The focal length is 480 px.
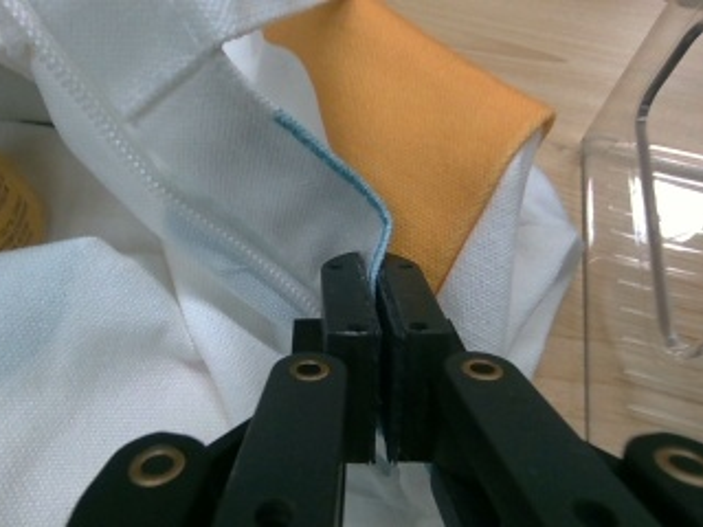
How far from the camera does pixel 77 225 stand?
0.148 meters

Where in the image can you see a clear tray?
(695, 207)

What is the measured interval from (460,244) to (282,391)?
0.050m

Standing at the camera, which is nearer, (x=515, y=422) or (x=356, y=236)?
(x=515, y=422)

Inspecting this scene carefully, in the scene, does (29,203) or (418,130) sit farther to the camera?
(29,203)

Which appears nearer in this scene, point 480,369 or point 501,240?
point 480,369

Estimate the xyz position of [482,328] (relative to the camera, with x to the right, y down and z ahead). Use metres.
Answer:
(0.023, 0.012, 0.086)

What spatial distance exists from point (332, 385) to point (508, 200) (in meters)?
0.057

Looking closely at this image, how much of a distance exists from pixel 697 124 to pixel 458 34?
111 millimetres

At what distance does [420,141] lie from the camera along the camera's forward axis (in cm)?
10.8

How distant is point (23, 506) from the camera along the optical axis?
88 millimetres

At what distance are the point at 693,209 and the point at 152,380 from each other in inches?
7.52

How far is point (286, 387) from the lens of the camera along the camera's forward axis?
6.4cm

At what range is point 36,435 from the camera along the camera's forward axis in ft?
0.301

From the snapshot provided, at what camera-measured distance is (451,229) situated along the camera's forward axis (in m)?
0.100

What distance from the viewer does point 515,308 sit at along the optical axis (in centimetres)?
10.4

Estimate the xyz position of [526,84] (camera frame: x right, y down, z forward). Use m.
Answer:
(0.077, -0.080, 0.216)

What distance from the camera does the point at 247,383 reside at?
0.092 metres
